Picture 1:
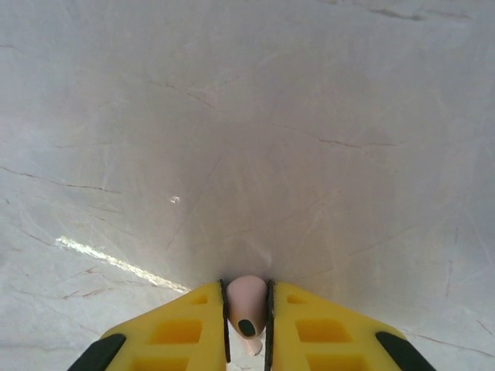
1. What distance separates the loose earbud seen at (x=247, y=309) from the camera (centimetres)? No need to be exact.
Around 8 cm.
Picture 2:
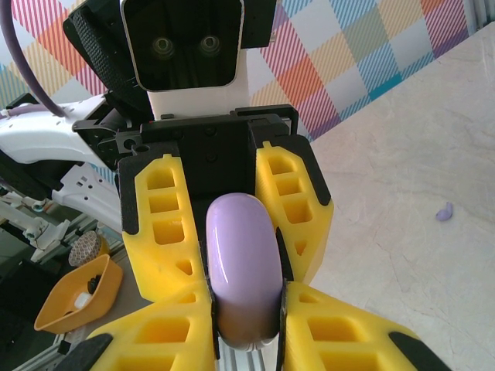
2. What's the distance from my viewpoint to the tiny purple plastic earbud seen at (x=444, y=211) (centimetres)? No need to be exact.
42 cm or so.
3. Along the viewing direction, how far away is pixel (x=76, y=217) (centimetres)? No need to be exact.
136 cm, roughly.
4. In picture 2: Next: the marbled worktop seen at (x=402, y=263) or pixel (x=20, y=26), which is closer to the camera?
Closer: the marbled worktop seen at (x=402, y=263)
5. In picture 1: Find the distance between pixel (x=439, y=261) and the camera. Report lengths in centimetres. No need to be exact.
Looks like 8 cm.
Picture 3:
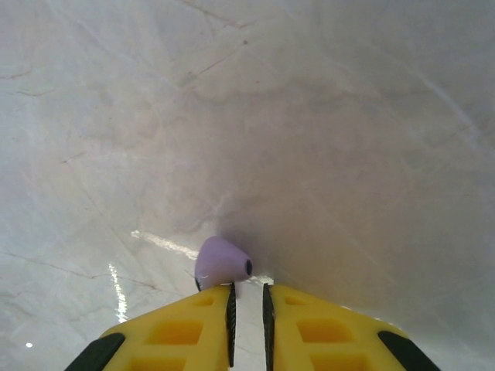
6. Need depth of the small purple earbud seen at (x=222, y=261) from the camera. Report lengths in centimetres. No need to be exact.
That's 9 cm.
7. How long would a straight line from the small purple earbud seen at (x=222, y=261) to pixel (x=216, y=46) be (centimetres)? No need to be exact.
Somewhere around 6 cm.
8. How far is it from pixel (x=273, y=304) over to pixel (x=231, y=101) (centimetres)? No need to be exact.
Looks like 5 cm.
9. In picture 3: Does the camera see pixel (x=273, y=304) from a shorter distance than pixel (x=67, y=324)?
Yes
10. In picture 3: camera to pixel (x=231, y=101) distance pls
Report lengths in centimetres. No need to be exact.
7 cm or so.
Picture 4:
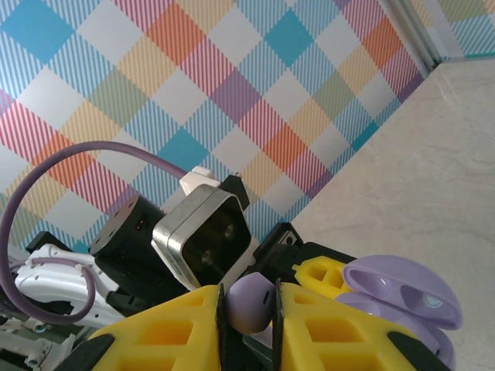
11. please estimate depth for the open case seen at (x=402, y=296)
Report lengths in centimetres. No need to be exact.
Roughly 13 cm.
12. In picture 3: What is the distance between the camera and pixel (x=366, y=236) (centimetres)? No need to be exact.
7 cm or so.
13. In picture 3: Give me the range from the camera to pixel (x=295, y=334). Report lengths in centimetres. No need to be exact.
Roughly 6 cm from the viewpoint.
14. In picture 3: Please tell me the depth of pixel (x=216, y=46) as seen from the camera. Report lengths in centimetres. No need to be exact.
7 cm, roughly.
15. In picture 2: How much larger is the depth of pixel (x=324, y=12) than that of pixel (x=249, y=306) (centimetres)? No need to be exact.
57 cm more distance.
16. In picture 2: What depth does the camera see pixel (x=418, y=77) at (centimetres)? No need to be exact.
Around 66 cm.
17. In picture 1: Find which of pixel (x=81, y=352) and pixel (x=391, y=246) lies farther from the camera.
Farther: pixel (x=81, y=352)
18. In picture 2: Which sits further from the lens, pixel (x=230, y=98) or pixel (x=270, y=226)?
That's pixel (x=230, y=98).
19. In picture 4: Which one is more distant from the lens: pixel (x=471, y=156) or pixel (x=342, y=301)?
That's pixel (x=471, y=156).
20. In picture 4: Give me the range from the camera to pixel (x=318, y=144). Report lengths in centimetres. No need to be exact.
That's 77 cm.
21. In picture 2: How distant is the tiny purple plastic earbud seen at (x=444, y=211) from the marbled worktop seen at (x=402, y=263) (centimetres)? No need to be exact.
It comes to 10 cm.
